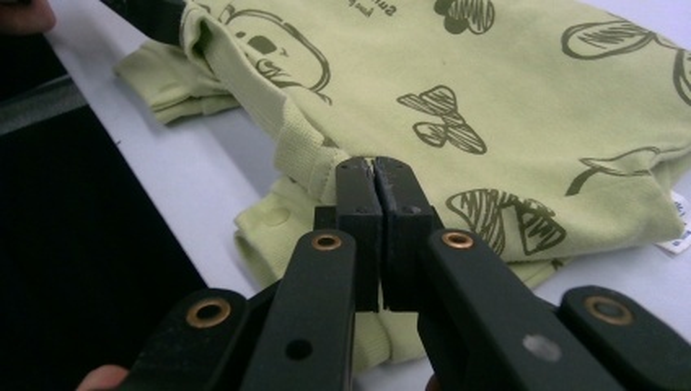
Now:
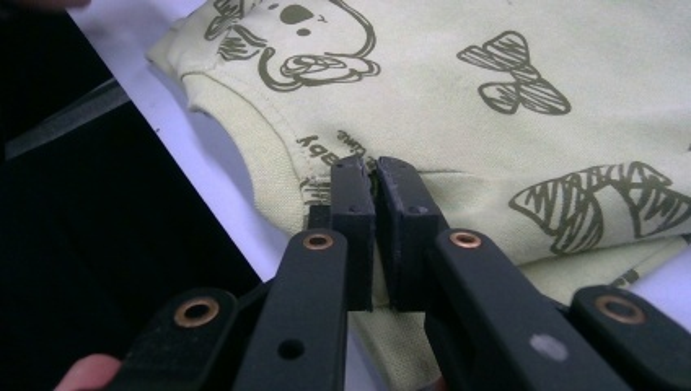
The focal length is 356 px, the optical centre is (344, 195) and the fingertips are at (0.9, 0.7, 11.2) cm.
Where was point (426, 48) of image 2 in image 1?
[372, 90]
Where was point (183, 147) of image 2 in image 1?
[144, 161]
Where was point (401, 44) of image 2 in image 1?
[352, 84]
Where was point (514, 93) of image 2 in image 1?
[442, 132]
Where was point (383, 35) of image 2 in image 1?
[337, 73]
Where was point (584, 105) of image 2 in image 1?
[496, 148]
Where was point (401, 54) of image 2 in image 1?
[351, 92]
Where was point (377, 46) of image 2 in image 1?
[330, 82]
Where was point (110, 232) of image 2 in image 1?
[50, 239]
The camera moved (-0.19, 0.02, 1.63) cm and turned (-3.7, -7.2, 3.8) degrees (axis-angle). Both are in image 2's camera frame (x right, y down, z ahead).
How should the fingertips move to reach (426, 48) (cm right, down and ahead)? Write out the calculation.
Match in image 1: (372, 90)
Lens distortion: small, but the shift is too small to rely on once the turn is undone
Depth ≈ 13.2 cm
Right of the camera = (x - centre x) × depth / focal length = (426 - 344) × 13.2 / 356 = 3.0 cm
Down from the camera = (y - centre y) × depth / focal length = (48 - 195) × 13.2 / 356 = -5.5 cm
From the fingertips = (right, down, depth) - fingertips = (3.0, -5.5, 13.2) - (0.9, 0.7, 11.2) = (2.1, -6.2, 2.0) cm
Is that point where the fingertips would close? no
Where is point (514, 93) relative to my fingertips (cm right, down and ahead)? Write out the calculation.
Match in image 1: (442, 132)
Lens distortion: small
Corrected for the turn = (442, 132) rotated by (3.7, 7.2, -3.8) degrees = (488, 96)
Shift in x = 488 - 514 = -26 px
Pixels from centre = 488 - 344 = 144 px
Depth = (focal length × move right - pixels from centre × move ahead) / shift = (356 × (-0.19) - 144 × 1.63) / (-26) = (-67.64 - 234.72) / (-26) = -302.36 / (-26) = 11.6 cm
Right of the camera = (x - centre x) × depth / focal length = (514 - 344) × 11.6 / 356 = 5.5 cm
Down from the camera = (y - centre y) × depth / focal length = (93 - 195) × 11.6 / 356 = -3.3 cm
From the fingertips = (right, down, depth) - fingertips = (5.5, -3.3, 11.6) - (0.9, 0.7, 11.2) = (4.6, -4.0, 0.4) cm
Is that point where the fingertips would close? no
